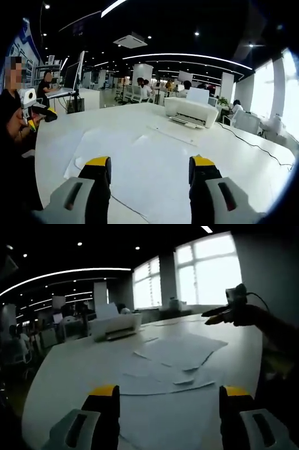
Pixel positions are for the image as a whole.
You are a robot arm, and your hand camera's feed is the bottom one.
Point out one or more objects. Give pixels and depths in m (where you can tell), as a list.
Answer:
- white printer [115, 326]: 0.882 m
- table [62, 366]
- scattered papers [174, 361]: 0.398 m

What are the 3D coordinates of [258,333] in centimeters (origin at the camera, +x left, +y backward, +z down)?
(-72.9, -53.5, -2.3)

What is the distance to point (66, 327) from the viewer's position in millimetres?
1951

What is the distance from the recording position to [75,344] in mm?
764

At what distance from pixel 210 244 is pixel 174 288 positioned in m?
1.560

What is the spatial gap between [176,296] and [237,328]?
96.26 inches

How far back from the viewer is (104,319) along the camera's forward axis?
0.787 m

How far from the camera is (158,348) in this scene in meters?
0.546

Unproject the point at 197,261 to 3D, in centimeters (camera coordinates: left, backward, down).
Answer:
(-111.7, -222.5, -188.7)

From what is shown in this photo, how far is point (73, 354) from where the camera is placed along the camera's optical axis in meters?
0.569

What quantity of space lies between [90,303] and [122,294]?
6.014 feet

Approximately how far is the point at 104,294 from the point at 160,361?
585.2 cm

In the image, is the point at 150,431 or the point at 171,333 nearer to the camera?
the point at 150,431

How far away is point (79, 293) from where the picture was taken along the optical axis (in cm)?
510.9

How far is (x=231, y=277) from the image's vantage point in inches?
67.41

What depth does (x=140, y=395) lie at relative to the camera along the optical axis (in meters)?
0.253

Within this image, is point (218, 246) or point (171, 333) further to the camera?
point (218, 246)
